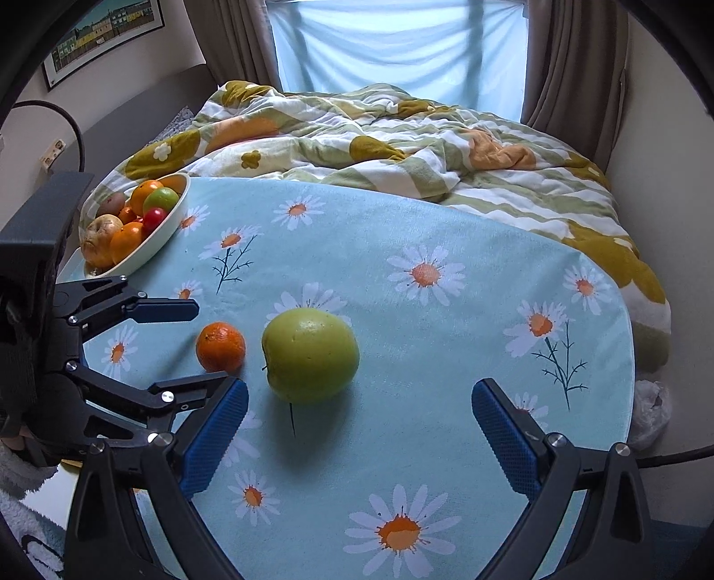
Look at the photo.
which nearer the spot at pixel [499, 340] or the striped floral duvet near [379, 130] - The spot at pixel [499, 340]
front-most of the spot at pixel [564, 441], the spot at pixel [342, 105] - The spot at pixel [564, 441]
proximity winner the spot at pixel [297, 525] vs the spot at pixel [282, 216] - The spot at pixel [297, 525]
